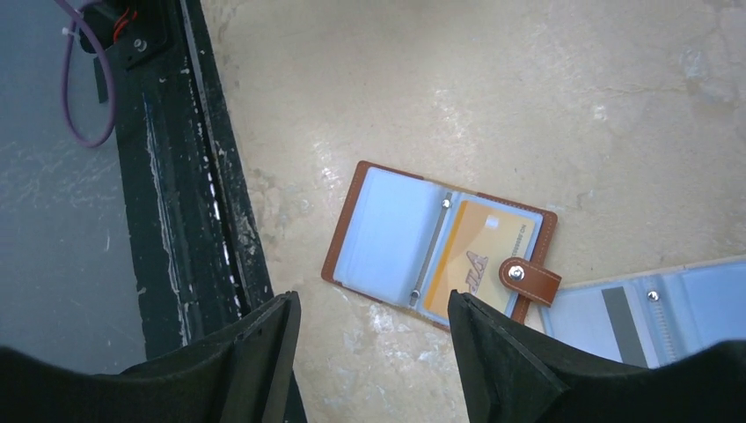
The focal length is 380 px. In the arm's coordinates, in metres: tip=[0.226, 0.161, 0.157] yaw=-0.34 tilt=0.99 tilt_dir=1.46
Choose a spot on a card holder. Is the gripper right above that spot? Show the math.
Card holder: pixel (395, 229)
Where the gripper would land: (440, 277)
Gap right in the image ≈ -0.034 m
Gap up in the image ≈ 0.036 m
Image right, in the arm's axes = (cos(yaw), sin(yaw)) = (cos(-0.34), sin(-0.34)) = (0.943, -0.333)
Image up, in the arm's axes = (-sin(yaw), cos(yaw)) = (0.333, 0.943)
Move = gap right × image right + gap up × image up = -0.034 × (0.943, -0.333) + 0.036 × (0.333, 0.943) = (-0.020, 0.045) m
New position = tip + move = (0.226, 0.161) + (-0.020, 0.045) = (0.206, 0.206) m
Length of the move = √((-0.020)² + 0.045²) = 0.049 m
Lined up (within 0.02 m)? 0.049 ≥ 0.02, so no
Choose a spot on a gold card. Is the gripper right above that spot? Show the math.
Gold card: pixel (490, 233)
Where the gripper would land: (440, 277)
Gap right in the image ≈ 0.036 m
Gap up in the image ≈ 0.031 m
Image right, in the arm's axes = (cos(yaw), sin(yaw)) = (cos(-0.34), sin(-0.34)) = (0.943, -0.333)
Image up, in the arm's axes = (-sin(yaw), cos(yaw)) = (0.333, 0.943)
Move = gap right × image right + gap up × image up = 0.036 × (0.943, -0.333) + 0.031 × (0.333, 0.943) = (0.044, 0.017) m
New position = tip + move = (0.226, 0.161) + (0.044, 0.017) = (0.270, 0.178) m
Length of the move = √(0.044² + 0.017²) = 0.047 m
Lined up (within 0.02 m)? 0.047 ≥ 0.02, so no
